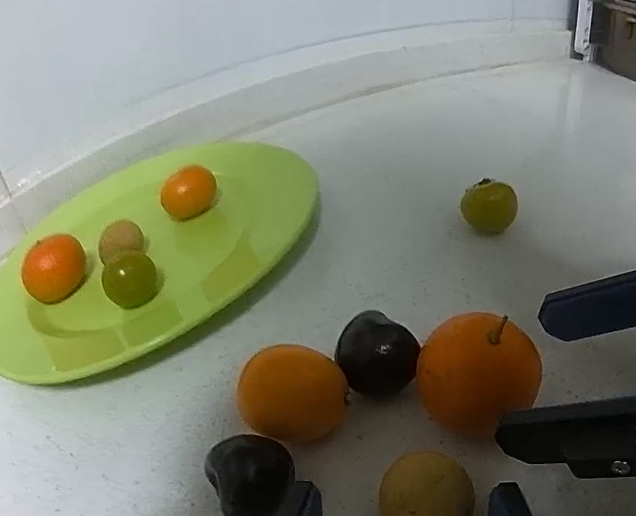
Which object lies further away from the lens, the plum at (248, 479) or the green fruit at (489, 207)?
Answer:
The green fruit
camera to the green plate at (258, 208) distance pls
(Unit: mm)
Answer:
Around 270 mm
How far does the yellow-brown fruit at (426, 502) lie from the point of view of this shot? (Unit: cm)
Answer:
Around 10.7 cm
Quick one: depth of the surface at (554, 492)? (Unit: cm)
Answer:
Around 12.0 cm
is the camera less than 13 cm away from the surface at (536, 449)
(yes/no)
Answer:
Yes
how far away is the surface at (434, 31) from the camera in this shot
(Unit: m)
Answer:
Around 0.480 m
